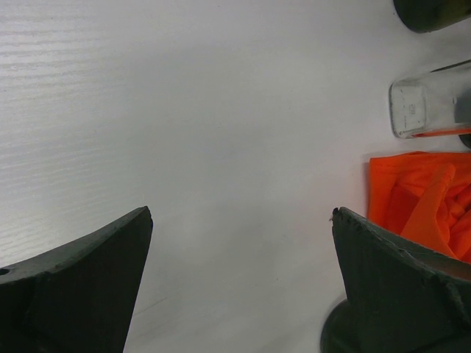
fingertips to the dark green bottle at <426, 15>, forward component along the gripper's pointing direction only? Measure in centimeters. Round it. 20 centimeters
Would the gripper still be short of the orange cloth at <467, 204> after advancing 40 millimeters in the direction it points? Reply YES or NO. YES
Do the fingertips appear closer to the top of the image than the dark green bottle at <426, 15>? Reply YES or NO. NO
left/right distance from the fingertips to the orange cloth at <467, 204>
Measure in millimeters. right by 214 millimeters
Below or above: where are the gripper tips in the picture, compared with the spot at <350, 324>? above
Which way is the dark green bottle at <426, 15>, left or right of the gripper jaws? right
